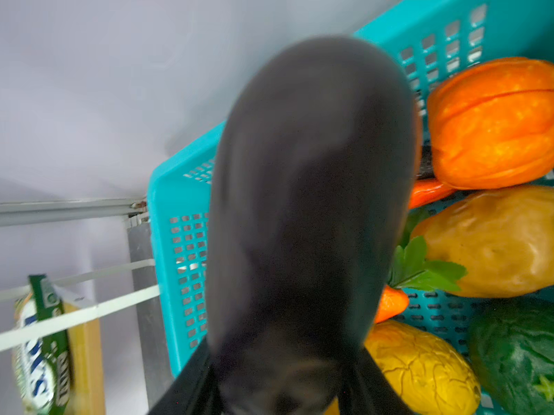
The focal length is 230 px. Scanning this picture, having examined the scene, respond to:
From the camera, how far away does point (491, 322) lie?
15.0 centimetres

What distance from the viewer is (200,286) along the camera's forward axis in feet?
0.893

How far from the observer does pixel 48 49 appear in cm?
13.7

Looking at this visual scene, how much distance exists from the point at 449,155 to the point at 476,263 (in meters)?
0.063

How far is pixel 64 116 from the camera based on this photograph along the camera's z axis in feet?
0.665

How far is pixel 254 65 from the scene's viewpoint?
0.597 ft

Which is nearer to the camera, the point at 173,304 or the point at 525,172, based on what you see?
the point at 525,172

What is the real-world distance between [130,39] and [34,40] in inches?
1.93

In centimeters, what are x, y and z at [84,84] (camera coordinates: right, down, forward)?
(-14.1, -8.5, 16.9)

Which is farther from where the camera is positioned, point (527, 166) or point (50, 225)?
point (50, 225)

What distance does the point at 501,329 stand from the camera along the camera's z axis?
0.143 m

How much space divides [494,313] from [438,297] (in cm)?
4.4

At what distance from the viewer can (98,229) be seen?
0.500 metres

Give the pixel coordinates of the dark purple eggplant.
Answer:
[302, 197]

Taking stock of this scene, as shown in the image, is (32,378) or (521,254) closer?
(521,254)

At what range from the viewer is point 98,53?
145 mm

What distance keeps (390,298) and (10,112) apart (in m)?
0.331

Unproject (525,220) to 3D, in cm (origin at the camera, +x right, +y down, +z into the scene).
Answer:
(13.8, 0.7, 12.8)
